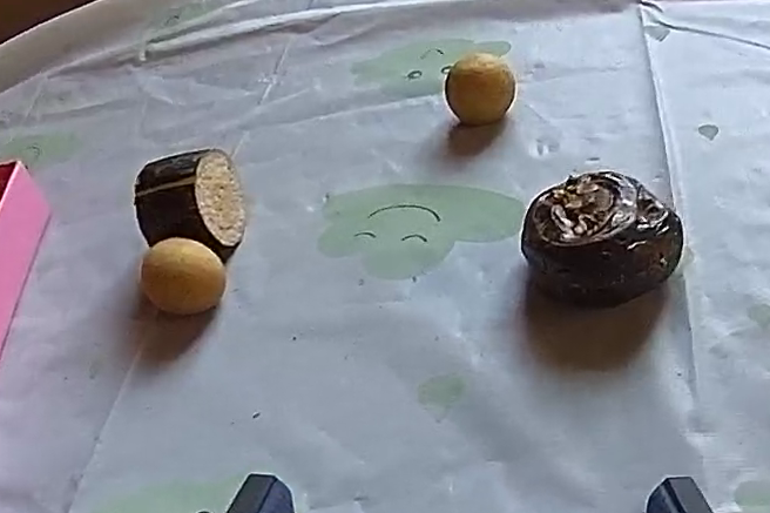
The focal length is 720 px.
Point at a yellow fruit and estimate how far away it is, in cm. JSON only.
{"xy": [181, 277], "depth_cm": 21.2}
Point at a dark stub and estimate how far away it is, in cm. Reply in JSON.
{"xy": [193, 203], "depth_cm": 21.9}
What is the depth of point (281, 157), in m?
0.272
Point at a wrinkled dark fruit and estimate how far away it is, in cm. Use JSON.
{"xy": [600, 241], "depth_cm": 18.0}
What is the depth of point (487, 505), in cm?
16.0
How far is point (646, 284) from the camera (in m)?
0.184
